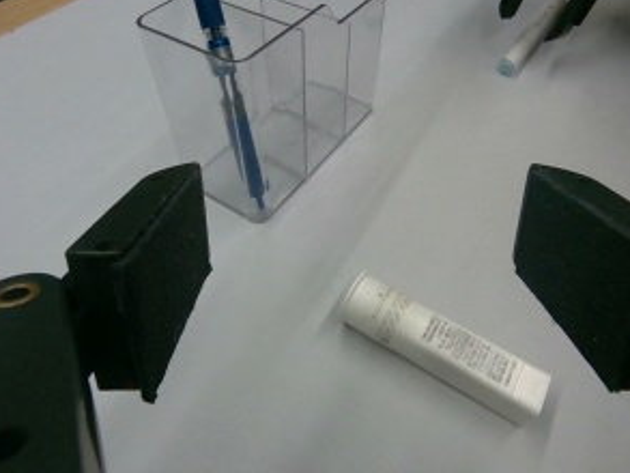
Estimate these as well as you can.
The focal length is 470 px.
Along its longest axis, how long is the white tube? About 8.9 cm, I think.
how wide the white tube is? That'd be about 2.3 cm.
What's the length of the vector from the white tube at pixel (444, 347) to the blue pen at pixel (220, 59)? roughly 14.7 cm
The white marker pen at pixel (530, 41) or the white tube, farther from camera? the white marker pen
